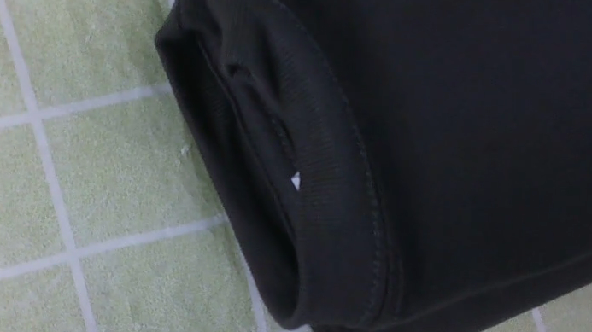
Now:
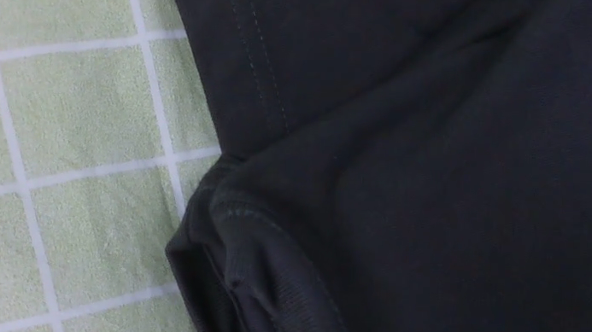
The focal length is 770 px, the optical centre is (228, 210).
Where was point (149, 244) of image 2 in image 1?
[138, 38]
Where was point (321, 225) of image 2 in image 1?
[330, 9]
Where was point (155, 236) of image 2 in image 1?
[144, 30]
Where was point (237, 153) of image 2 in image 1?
out of view
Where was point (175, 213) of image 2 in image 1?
[166, 4]
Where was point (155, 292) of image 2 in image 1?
[144, 92]
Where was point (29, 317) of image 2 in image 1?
[6, 117]
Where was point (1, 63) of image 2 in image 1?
out of view
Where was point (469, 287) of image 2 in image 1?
[492, 80]
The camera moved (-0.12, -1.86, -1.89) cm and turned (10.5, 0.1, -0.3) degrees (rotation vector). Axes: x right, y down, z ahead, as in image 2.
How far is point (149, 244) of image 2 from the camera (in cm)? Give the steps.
In image 1: (138, 38)
Lens distortion: small
Corrected for the turn = (138, 38) rotated by (-10.5, -0.1, 0.3) degrees = (139, 181)
Parallax in y = 181 - 244 = -63 px
Pixels from centre = 181 - 210 = -29 px
Depth = (focal length × move down - pixels from centre × move ahead) / parallax = (770 × (-1.86) - (-29) × (-1.89)) / (-63) = (-1432.2 - 54.81) / (-63) = -1487.01 / (-63) = 23.6 cm
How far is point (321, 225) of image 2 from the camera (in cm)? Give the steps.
In image 1: (330, 9)
Lens distortion: small
Corrected for the turn = (330, 9) rotated by (-10.5, -0.1, 0.3) degrees = (326, 155)
Parallax in y = 155 - 225 = -70 px
Pixels from centre = 155 - 210 = -55 px
Depth = (focal length × move down - pixels from centre × move ahead) / parallax = (770 × (-1.86) - (-55) × (-1.89)) / (-70) = (-1432.2 - 103.95) / (-70) = -1536.15 / (-70) = 21.9 cm
